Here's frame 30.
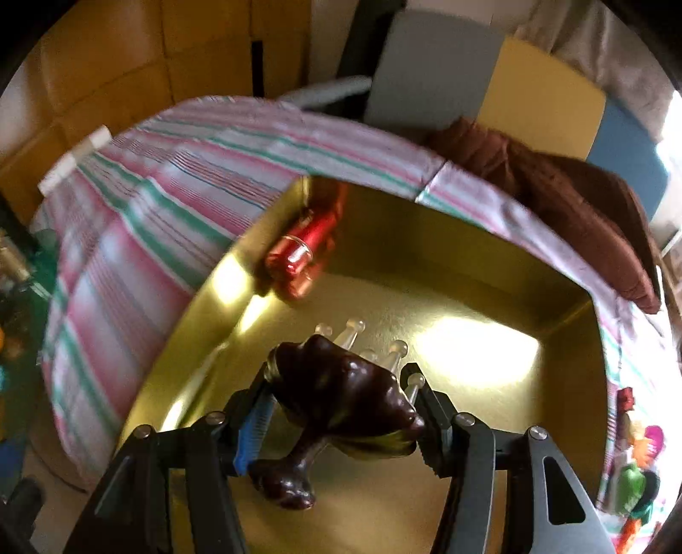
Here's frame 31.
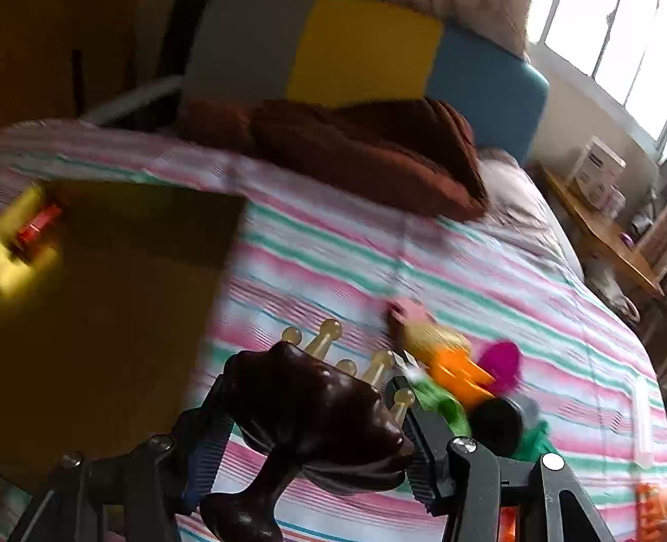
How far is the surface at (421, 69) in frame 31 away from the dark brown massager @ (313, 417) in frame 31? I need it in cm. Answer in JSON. {"estimate_cm": 94.3}
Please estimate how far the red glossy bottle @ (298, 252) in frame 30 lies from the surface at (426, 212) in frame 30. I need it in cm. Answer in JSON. {"estimate_cm": 9.7}
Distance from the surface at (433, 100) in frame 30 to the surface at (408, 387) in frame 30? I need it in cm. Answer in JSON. {"estimate_cm": 88.9}
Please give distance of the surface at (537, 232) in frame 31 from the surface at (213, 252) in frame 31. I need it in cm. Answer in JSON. {"estimate_cm": 56.9}
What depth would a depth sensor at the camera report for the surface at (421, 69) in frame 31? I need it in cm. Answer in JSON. {"estimate_cm": 74.8}
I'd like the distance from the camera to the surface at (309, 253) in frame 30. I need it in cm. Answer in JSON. {"estimate_cm": 18.3}
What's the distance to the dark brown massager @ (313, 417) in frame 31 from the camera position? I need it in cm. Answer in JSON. {"estimate_cm": 7.6}
